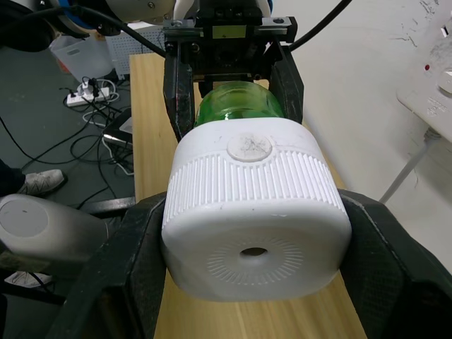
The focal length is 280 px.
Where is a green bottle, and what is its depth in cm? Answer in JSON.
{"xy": [237, 99], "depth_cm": 12.0}
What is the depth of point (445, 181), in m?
0.246
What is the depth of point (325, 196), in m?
0.070
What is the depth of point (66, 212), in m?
0.399
